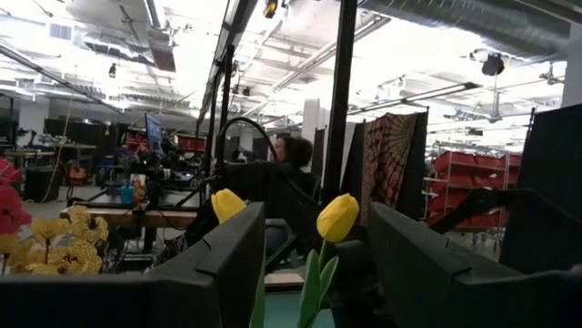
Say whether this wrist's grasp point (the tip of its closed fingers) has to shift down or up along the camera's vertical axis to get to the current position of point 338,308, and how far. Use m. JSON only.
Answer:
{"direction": "down", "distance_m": 0.146}

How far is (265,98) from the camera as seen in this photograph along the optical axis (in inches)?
213.90

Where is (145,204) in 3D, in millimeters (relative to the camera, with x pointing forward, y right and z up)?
(1707, -856, -223)

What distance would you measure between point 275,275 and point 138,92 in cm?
539.3

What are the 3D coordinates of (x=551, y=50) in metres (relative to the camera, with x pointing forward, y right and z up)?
(3.125, 2.775, 1.239)

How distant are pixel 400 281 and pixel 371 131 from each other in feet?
11.305

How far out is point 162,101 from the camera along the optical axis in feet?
17.439

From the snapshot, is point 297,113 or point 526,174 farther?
point 297,113

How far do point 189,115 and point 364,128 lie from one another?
3.345 m

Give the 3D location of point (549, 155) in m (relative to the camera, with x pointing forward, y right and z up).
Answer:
(1.975, 1.744, 0.074)

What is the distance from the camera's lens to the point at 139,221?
163.9 centimetres

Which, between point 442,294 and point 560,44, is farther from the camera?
point 560,44

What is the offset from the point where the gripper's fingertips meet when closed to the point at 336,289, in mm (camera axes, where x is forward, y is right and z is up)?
(237, 41, -126)

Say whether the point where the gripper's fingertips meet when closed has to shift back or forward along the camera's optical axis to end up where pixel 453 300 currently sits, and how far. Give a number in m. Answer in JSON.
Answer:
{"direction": "back", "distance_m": 0.050}

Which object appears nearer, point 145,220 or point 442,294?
point 442,294

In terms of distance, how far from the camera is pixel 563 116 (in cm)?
193.5

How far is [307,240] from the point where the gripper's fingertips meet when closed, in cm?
29.1

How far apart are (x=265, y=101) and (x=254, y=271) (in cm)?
550.6

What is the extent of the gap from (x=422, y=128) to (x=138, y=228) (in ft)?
8.061

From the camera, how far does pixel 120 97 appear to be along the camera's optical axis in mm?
5229

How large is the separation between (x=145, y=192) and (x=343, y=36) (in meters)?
1.495

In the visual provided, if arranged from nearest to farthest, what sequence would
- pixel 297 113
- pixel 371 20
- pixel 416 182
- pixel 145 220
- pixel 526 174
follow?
pixel 145 220, pixel 526 174, pixel 416 182, pixel 371 20, pixel 297 113

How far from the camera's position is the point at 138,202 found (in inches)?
67.37

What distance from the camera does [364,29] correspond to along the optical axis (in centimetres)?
354.0

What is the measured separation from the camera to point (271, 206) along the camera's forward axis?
45.0 cm

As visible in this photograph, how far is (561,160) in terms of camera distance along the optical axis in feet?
6.174

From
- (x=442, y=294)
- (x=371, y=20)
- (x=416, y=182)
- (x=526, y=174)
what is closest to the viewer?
(x=442, y=294)
